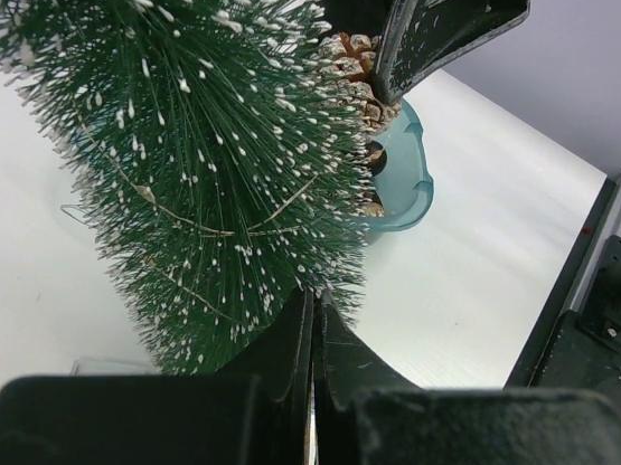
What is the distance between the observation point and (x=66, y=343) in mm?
369

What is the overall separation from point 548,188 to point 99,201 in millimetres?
685

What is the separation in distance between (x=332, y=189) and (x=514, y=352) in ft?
1.386

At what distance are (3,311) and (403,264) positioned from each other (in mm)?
400

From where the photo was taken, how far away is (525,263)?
0.558 m

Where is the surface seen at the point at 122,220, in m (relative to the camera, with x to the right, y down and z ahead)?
(-0.061, -0.004, 0.141)

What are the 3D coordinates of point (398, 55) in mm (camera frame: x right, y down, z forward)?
(32, -64, 160)

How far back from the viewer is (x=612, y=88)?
717mm

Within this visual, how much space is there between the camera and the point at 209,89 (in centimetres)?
11.6

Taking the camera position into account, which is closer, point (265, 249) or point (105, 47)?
point (105, 47)

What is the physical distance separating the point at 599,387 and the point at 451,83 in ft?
1.799

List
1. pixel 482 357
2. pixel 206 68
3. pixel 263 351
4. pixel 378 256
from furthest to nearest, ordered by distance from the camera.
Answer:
pixel 378 256
pixel 482 357
pixel 206 68
pixel 263 351

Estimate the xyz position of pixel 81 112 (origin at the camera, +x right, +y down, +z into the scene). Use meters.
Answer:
(-0.061, -0.032, 0.117)

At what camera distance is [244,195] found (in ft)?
0.433

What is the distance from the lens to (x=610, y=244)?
1.985 ft

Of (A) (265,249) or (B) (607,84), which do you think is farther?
(B) (607,84)

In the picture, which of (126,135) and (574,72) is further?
(574,72)

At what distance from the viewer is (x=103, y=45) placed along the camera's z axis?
4.24 inches

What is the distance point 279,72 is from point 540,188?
2.130 ft

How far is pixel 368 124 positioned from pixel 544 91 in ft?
2.472

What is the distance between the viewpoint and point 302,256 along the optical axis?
0.143 m

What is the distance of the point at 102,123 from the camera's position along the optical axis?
0.393 feet

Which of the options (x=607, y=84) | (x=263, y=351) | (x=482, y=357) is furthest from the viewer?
(x=607, y=84)
